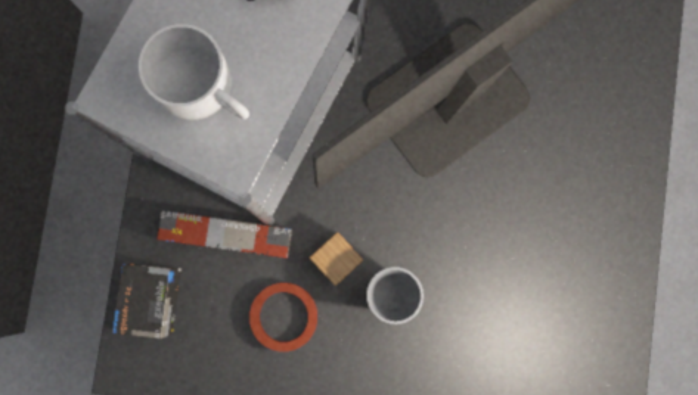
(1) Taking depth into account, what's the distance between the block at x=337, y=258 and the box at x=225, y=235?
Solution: 0.6 feet.
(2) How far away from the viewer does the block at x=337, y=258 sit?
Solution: 4.0 feet.
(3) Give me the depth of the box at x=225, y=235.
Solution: 4.1 feet.
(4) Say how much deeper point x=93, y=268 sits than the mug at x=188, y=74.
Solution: 3.5 feet.
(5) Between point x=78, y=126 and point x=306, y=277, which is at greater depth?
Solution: Point x=78, y=126.
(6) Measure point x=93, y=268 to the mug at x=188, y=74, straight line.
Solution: 3.9 feet.
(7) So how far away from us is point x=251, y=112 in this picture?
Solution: 2.9 feet.
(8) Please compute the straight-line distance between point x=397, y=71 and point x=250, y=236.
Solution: 1.1 feet.
